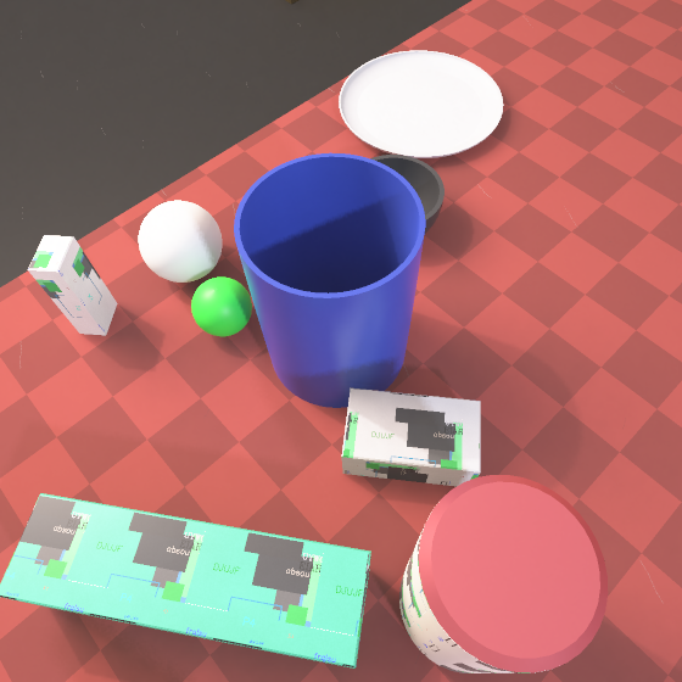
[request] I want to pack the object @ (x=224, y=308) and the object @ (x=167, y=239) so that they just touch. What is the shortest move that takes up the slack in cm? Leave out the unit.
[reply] 1.2
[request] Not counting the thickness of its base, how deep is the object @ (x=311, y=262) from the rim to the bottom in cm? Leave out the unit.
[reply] 12.2
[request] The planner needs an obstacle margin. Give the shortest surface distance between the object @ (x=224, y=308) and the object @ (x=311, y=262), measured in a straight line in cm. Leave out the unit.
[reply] 1.4
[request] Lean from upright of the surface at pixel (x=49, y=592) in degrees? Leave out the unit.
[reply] 90
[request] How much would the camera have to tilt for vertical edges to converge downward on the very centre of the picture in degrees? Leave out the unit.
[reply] 30
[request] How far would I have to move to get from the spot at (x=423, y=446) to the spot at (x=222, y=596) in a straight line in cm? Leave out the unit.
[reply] 12.8
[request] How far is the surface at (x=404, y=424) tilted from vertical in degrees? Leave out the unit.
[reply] 90
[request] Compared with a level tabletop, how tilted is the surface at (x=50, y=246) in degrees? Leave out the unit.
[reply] 0
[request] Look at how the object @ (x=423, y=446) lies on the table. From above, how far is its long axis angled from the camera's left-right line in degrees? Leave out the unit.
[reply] 7
